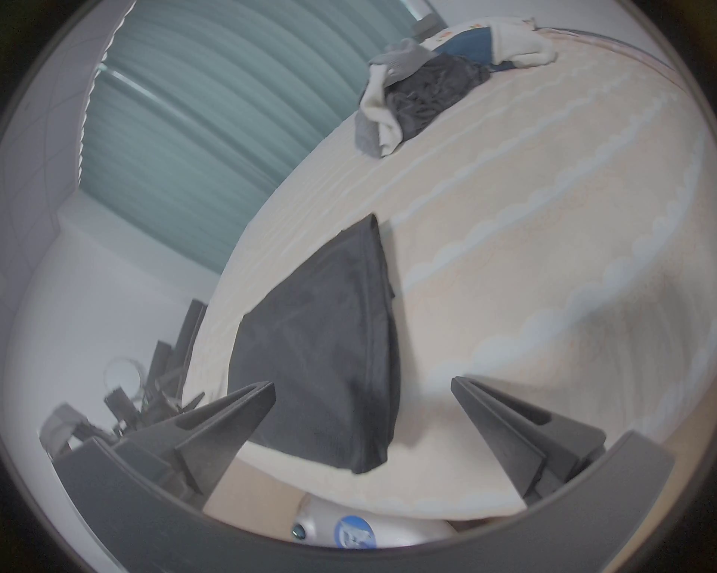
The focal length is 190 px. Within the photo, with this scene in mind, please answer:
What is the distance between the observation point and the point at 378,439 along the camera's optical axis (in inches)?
3.81

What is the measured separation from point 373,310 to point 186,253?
9.502ft

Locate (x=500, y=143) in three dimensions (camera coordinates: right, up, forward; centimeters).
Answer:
(14.4, 14.6, 14.0)

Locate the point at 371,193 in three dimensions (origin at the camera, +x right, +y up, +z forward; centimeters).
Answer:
(1.9, 13.1, 25.5)

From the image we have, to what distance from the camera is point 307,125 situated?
1.177 m

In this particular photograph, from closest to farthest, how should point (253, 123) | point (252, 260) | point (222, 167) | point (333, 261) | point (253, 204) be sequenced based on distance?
point (333, 261), point (252, 260), point (253, 123), point (222, 167), point (253, 204)

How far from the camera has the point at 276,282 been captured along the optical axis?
0.342m

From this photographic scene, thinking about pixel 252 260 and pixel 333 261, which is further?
pixel 252 260

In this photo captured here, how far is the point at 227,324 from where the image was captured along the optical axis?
493 mm

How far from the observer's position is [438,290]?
13.0cm

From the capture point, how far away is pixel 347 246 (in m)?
0.189

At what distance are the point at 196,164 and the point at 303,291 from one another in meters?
2.021

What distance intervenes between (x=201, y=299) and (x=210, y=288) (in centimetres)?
20.5

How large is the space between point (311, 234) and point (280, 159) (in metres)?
1.523

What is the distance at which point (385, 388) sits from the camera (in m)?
0.108

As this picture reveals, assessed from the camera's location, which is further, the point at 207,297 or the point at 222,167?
the point at 207,297

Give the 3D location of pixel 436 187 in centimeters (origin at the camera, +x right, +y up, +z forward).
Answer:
(7.9, 10.1, 17.5)

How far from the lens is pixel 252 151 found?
1.267 m

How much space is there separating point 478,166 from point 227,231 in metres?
2.363

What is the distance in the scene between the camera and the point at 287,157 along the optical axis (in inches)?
53.57

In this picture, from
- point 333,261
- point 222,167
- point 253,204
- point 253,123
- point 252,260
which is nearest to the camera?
point 333,261

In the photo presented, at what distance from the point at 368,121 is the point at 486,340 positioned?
0.361 m

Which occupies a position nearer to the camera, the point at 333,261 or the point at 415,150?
the point at 333,261
